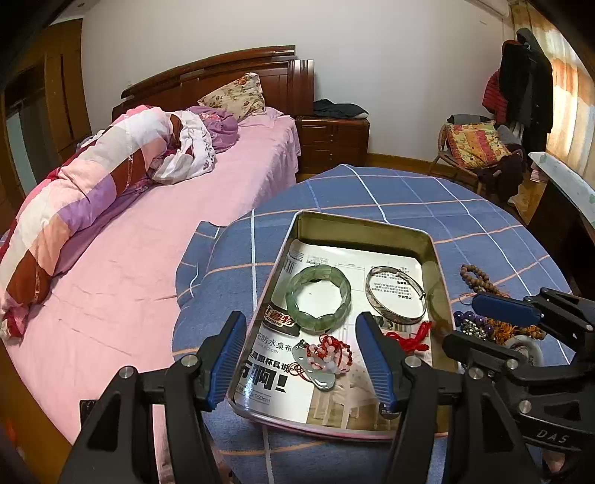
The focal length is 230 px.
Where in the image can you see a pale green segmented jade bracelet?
[318,298]

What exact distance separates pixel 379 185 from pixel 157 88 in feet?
7.313

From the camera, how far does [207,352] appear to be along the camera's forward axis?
0.082 metres

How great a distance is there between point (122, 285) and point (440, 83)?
2.506 meters

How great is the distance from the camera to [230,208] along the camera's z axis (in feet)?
2.001

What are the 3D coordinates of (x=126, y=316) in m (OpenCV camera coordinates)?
(-0.346, 0.119, 0.350)

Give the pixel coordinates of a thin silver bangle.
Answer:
(395, 294)

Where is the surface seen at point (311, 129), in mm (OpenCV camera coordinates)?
(83, -920, 1478)

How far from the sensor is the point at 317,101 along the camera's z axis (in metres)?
1.606

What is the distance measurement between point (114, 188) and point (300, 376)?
802 mm

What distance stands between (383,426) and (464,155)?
1.542 metres

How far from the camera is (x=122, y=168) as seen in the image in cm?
55.9

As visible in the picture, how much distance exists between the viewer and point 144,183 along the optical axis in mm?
717

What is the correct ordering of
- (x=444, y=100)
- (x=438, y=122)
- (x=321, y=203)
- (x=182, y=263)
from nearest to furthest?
(x=321, y=203)
(x=182, y=263)
(x=444, y=100)
(x=438, y=122)

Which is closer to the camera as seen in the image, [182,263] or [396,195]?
[396,195]

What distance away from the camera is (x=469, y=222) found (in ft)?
1.009

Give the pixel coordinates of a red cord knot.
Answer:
(411, 342)

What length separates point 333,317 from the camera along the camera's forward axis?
0.182 meters

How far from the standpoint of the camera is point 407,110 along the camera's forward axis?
1.591 metres

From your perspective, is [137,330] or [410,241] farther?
[137,330]
